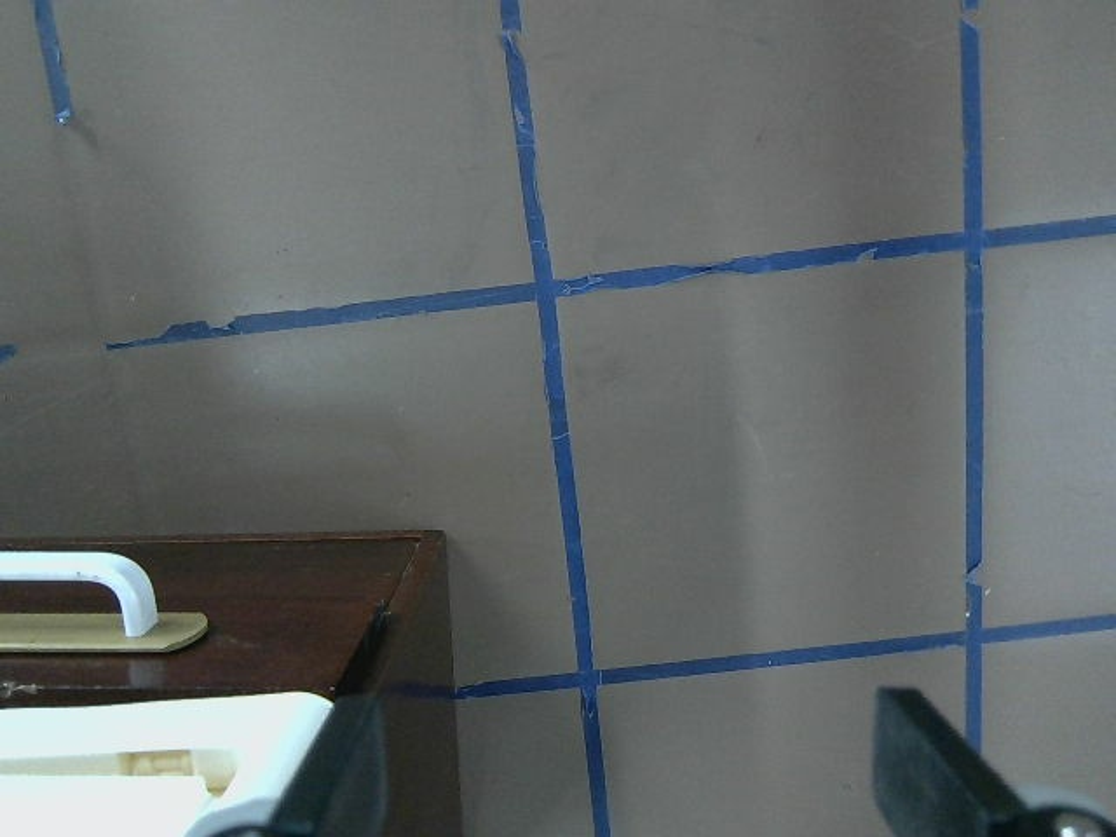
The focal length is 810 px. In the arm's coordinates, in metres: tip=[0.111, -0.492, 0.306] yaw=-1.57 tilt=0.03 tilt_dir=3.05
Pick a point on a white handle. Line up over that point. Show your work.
White handle: pixel (114, 571)
Where the gripper would land: (585, 442)
Offset right in the picture: about -0.184 m
Offset up in the picture: about -0.017 m
Picture right, in the arm's axes = (cos(yaw), sin(yaw)) = (cos(-1.57), sin(-1.57)) = (0.001, -1.000)
Picture up, in the arm's axes = (-sin(yaw), cos(yaw)) = (1.000, 0.001)
Move = offset right * picture right + offset up * picture up = -0.184 * (0.001, -1.000) + (-0.017) * (1.000, 0.001) = (-0.017, 0.184) m
Goal = tip + move = (0.111, -0.492) + (-0.017, 0.184) = (0.094, -0.308) m
Length of the move = sqrt((-0.017)^2 + 0.184^2) = 0.185 m
Lined up before the move (within 0.02 m)? 0.185 >= 0.02, so no
